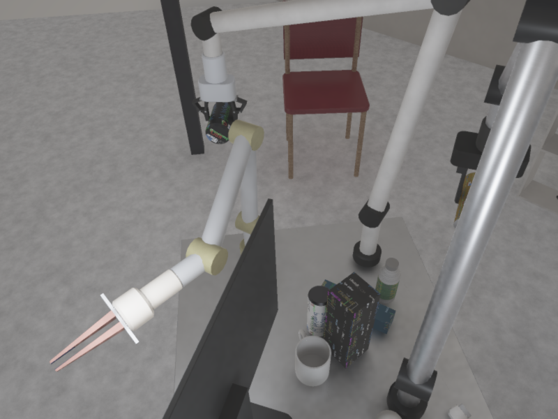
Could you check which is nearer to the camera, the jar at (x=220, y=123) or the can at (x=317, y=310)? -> The can.
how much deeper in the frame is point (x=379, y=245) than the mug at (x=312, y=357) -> 19.5 centimeters.
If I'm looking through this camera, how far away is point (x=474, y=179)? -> 56.9 centimeters.
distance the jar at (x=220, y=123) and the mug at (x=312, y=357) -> 60.5 centimeters.
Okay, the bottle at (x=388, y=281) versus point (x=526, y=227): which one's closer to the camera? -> The bottle at (x=388, y=281).
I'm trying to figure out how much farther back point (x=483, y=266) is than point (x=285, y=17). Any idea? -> 122.0 centimeters.
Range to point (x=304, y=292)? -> 112.8 centimeters.
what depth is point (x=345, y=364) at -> 96.9 centimeters.
